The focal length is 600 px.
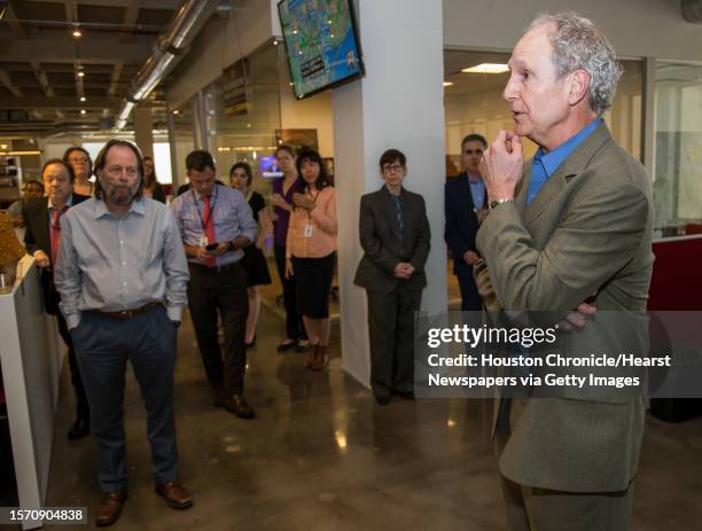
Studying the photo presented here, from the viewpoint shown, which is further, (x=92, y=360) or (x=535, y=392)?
(x=92, y=360)

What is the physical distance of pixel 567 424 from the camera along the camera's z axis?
1252 mm

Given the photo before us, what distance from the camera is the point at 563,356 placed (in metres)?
1.26

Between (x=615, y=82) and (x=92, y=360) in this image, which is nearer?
(x=615, y=82)

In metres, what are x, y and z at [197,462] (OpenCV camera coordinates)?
(-0.87, 1.11, 3.39)

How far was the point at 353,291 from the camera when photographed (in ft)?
14.9

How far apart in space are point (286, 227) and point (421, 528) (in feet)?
11.4

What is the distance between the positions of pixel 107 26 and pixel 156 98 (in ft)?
21.8

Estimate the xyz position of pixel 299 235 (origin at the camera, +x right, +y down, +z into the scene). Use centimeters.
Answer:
(-41, -24, 488)

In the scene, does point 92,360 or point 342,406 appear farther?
point 342,406

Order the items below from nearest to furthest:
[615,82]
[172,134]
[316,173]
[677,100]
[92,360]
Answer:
[615,82]
[92,360]
[316,173]
[677,100]
[172,134]

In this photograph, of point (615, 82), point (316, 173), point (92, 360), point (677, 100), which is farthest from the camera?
point (677, 100)

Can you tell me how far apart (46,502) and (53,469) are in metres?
0.38

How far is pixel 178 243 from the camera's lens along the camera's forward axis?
2949mm

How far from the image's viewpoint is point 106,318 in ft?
8.98

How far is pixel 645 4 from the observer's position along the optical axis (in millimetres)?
6914

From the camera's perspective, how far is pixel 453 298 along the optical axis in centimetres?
735

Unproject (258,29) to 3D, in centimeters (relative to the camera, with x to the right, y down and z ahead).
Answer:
(-91, -233, 591)

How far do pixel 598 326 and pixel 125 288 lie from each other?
2.10 metres

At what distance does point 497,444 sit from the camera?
4.97ft

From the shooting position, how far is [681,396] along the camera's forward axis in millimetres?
3695

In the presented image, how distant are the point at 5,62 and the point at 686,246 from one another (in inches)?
435

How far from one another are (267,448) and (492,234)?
267 cm
